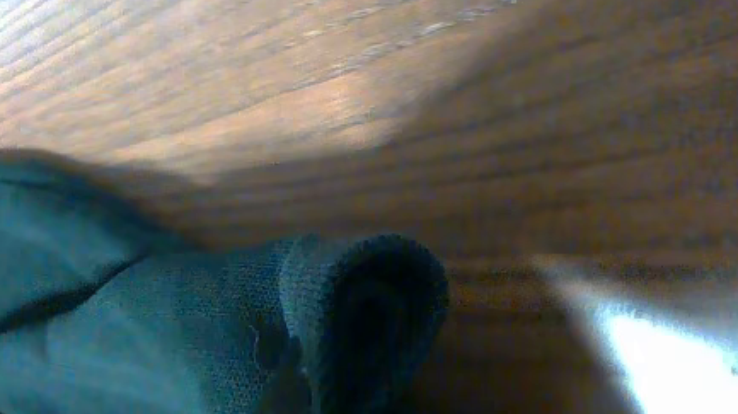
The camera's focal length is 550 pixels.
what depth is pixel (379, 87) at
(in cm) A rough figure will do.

12cm

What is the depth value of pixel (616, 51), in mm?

90mm

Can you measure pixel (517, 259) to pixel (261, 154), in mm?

68mm

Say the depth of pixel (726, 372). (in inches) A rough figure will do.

4in

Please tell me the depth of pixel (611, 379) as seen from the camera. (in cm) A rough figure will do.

10cm

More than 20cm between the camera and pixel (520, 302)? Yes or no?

no

